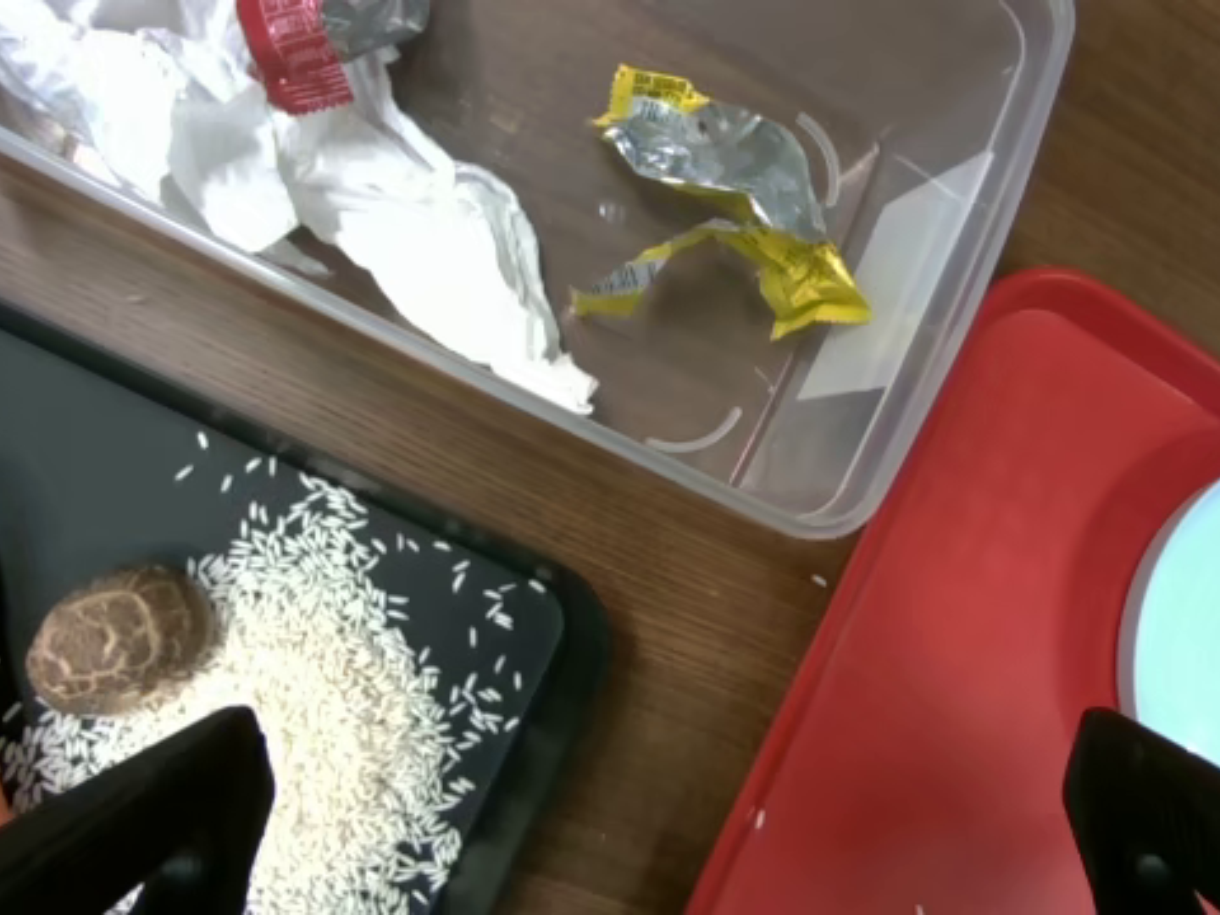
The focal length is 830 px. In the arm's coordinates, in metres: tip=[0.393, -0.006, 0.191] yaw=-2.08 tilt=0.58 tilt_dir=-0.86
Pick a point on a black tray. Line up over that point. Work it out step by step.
Black tray: at (39, 435)
Going straight down, the gripper lands at: (546, 604)
Gap right in the image ≈ -0.160 m
Gap up in the image ≈ 0.054 m
Image right, in the arm's axes = (cos(yaw), sin(yaw)) = (cos(-2.08), sin(-2.08)) = (-0.487, -0.873)
Image up, in the arm's axes = (-sin(yaw), cos(yaw)) = (0.873, -0.487)
Move = gap right * image right + gap up * image up = -0.160 * (-0.487, -0.873) + 0.054 * (0.873, -0.487) = (0.125, 0.113) m
Target = tip + move = (0.393, -0.006) + (0.125, 0.113) = (0.518, 0.107) m
Distance to move = sqrt(0.125^2 + 0.113^2) = 0.169 m
Lined up before the move (within 0.02 m)? 0.169 >= 0.02, so no
